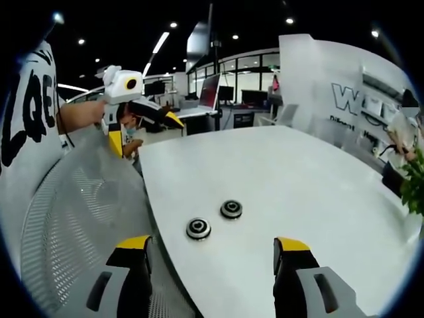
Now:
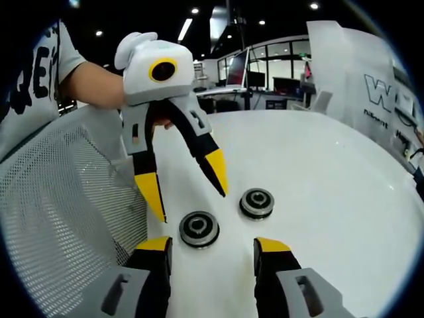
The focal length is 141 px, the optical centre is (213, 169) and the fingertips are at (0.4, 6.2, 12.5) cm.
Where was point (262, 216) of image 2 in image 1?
[235, 217]
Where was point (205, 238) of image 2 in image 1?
[203, 233]
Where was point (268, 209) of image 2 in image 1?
[239, 212]
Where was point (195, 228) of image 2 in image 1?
[196, 227]
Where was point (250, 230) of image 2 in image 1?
[228, 226]
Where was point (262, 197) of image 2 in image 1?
[234, 205]
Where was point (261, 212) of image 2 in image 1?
[234, 214]
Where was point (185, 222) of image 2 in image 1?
[190, 224]
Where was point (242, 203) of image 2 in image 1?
[222, 210]
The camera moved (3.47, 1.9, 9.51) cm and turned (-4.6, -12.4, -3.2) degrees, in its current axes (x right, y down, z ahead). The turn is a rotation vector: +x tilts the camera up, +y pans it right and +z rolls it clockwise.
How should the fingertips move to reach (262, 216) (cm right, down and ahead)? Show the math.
Same point in image 1: (235, 217)
Lens distortion: small
Without the rotation = (235, 217) rotated by (4.6, 12.4, 3.2) degrees = (264, 209)
Shift in y = 209 - 216 = -7 px, too small to triangulate
Estimated depth ~ 15.2 cm
Right of the camera ~ 5.7 cm
Down from the camera ~ 5.5 cm
Offset = (right, down, depth) - fingertips = (5.7, 5.5, 15.2) - (0.4, 6.2, 12.5) = (5.3, -0.7, 2.7) cm
Between the fingers? no
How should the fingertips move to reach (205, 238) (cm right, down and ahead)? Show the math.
Same point in image 1: (203, 233)
Lens distortion: small
Without the rotation = (203, 233) rotated by (4.6, 12.4, 3.2) degrees = (230, 220)
Shift in x = 230 - 205 = 25 px
Pixels from centre = 230 - 213 = 17 px
Depth = (focal length * move right - pixels from centre * move ahead) / shift = (141 * 3.47 - 17 * 9.51) / 25 = (489.27 - 161.67) / 25 = 327.6 / 25 = 13.1 cm
Right of the camera ~ -0.8 cm
Down from the camera ~ 7.1 cm
Offset = (right, down, depth) - fingertips = (-0.8, 7.1, 13.1) - (0.4, 6.2, 12.5) = (-1.2, 0.9, 0.6) cm
Between the fingers? maybe
